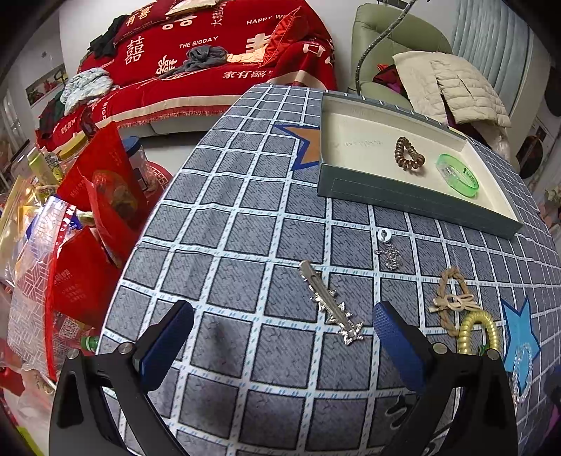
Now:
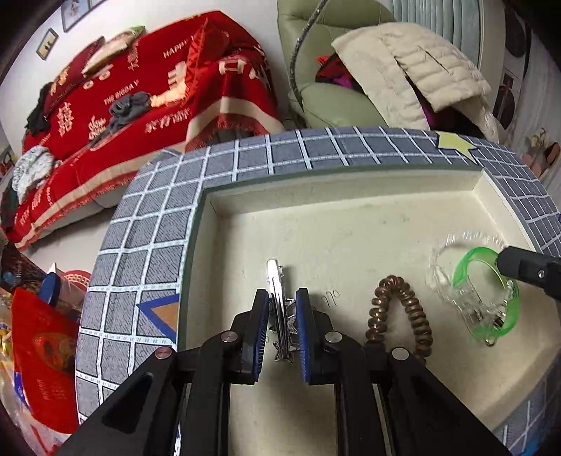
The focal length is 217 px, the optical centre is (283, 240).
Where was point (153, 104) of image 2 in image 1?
[228, 60]
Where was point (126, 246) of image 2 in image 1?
[258, 107]
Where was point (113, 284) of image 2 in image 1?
[249, 117]
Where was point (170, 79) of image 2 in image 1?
[248, 44]
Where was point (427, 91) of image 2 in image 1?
[454, 107]
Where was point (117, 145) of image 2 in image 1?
[191, 81]
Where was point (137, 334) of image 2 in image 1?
[271, 133]
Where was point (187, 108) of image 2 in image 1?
[265, 70]
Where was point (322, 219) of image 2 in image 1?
[375, 125]
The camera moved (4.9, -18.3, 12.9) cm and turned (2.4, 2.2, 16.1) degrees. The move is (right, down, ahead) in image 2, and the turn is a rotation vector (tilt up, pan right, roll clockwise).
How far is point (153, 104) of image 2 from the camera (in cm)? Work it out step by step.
In image 1: (228, 60)
Lens distortion: too large to triangulate
Depth by eye ≈ 82.8 cm
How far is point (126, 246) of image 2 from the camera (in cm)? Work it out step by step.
In image 1: (258, 107)
Lens distortion: too large to triangulate
Depth by eye ≈ 17.3 cm
